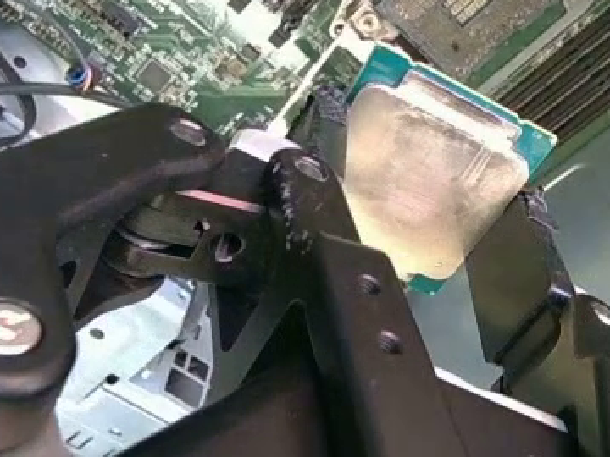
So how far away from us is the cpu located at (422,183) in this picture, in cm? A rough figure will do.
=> 14 cm
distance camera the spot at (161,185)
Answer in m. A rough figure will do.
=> 0.10 m
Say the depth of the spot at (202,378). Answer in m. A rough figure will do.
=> 0.34 m
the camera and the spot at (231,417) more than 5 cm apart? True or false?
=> true
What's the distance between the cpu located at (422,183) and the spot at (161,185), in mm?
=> 66 mm
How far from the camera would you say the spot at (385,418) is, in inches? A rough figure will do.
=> 3 in
